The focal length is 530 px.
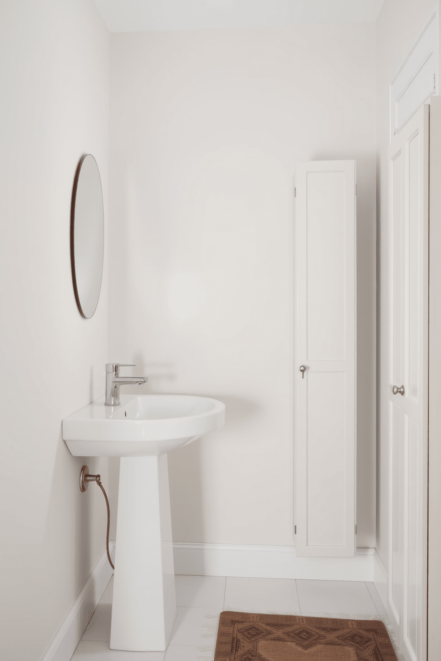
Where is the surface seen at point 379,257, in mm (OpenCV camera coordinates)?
(747, -342, 2486)

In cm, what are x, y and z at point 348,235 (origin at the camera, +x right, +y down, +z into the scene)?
(56, -42, 234)

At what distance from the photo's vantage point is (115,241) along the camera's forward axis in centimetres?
265

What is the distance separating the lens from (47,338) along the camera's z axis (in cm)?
179

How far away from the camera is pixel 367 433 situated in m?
2.55

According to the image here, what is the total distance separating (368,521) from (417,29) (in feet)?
6.92

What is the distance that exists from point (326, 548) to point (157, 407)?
1.00 meters

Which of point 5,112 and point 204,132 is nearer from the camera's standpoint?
point 5,112

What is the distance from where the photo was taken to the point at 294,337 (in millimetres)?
2480

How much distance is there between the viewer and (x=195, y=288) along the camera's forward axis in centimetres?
262

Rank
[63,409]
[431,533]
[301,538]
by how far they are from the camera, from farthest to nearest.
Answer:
[301,538]
[63,409]
[431,533]

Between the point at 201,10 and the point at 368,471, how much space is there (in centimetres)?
230

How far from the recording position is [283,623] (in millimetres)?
2133

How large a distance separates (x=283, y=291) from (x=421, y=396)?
1230 millimetres

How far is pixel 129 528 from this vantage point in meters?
1.98

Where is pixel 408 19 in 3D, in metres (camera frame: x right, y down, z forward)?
(0.71, -1.18, 2.01)

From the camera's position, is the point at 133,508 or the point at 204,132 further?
the point at 204,132

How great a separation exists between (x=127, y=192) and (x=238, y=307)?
2.60ft

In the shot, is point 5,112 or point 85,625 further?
point 85,625

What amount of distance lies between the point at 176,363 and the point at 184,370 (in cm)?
5

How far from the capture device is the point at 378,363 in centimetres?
251

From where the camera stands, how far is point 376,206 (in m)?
2.53

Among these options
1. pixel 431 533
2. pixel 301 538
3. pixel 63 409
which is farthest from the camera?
pixel 301 538
